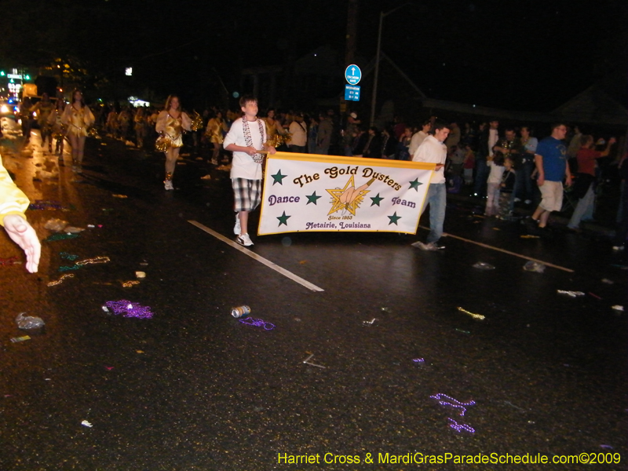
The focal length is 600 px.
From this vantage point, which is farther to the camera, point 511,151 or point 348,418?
point 511,151

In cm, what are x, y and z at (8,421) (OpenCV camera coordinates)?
(-175, 106, 343)

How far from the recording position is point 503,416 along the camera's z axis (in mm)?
3855

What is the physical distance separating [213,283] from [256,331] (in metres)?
1.39

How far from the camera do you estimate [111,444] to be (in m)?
3.27

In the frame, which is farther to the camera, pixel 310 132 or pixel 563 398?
pixel 310 132

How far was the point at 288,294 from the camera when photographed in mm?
6043

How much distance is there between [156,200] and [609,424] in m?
9.03

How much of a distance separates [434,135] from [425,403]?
221 inches

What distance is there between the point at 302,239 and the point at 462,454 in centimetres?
559

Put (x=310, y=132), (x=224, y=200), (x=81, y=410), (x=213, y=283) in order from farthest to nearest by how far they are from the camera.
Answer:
(x=310, y=132) > (x=224, y=200) > (x=213, y=283) > (x=81, y=410)

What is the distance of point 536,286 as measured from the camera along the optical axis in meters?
7.06

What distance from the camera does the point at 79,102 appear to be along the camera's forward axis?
593 inches

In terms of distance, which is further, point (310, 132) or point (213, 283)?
point (310, 132)

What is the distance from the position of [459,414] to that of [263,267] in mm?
3626

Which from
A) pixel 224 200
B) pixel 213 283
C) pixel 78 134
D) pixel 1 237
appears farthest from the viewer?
pixel 78 134

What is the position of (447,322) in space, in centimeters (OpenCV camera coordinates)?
(123, 80, 556)

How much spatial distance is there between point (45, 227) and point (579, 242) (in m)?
8.55

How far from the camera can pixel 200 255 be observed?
7367 mm

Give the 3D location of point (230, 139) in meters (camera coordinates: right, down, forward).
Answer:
(-1.10, -1.26, 7.86)

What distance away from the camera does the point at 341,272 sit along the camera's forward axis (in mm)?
7059

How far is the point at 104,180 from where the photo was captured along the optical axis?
44.1 feet

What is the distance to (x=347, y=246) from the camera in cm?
858
